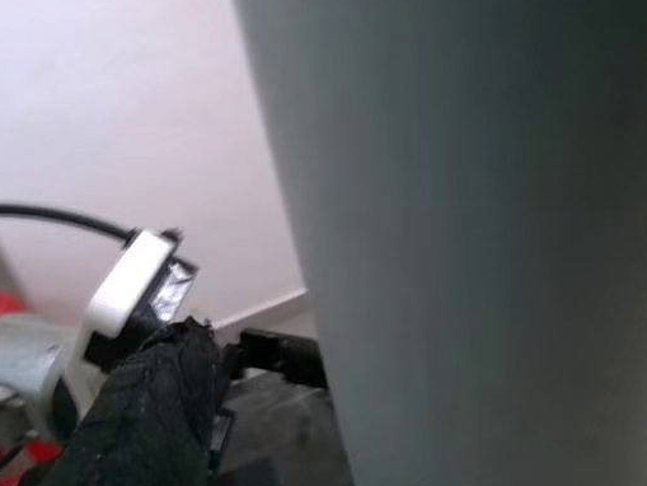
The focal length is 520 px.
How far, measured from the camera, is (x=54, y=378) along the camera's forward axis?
0.761ft

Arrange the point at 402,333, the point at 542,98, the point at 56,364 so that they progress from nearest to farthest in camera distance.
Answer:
the point at 542,98
the point at 402,333
the point at 56,364

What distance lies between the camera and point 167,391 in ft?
0.256

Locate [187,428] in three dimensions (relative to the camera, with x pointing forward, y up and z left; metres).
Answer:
(0.079, -0.029, 0.021)

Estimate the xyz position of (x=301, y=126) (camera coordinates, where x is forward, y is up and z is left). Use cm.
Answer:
(6.3, 1.4, 0.3)

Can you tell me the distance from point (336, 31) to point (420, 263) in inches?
1.09

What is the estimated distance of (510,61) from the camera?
4.6 centimetres

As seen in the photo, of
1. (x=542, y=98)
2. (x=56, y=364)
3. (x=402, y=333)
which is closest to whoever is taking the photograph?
(x=542, y=98)

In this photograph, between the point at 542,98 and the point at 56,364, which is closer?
the point at 542,98

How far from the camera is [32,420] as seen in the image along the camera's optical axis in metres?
0.235

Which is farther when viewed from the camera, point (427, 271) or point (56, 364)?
point (56, 364)

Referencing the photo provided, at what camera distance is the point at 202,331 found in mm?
105

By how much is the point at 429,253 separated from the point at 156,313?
0.483 ft

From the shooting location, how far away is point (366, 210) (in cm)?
6.1

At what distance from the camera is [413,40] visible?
51 mm

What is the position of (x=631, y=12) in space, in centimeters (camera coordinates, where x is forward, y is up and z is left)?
(4.2, 1.9, -2.5)

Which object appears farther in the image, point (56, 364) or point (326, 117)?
point (56, 364)

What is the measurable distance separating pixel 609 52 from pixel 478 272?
0.025m

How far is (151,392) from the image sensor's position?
0.242 feet

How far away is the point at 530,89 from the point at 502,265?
0.063 feet

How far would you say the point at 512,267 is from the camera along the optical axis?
0.184 ft
